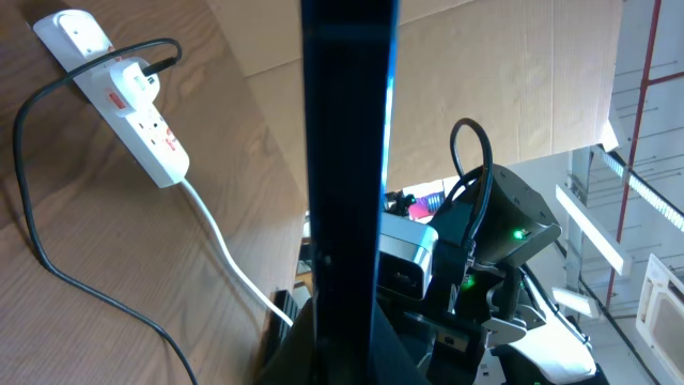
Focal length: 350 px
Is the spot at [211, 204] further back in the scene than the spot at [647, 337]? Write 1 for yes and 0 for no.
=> 0
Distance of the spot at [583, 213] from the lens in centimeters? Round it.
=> Around 344 centimetres.
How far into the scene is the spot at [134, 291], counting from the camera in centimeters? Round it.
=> Around 37 centimetres.
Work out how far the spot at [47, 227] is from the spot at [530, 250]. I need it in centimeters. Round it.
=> Around 40 centimetres.
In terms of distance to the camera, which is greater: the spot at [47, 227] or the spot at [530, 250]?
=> The spot at [47, 227].
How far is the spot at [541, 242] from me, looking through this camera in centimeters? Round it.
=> Around 25 centimetres.
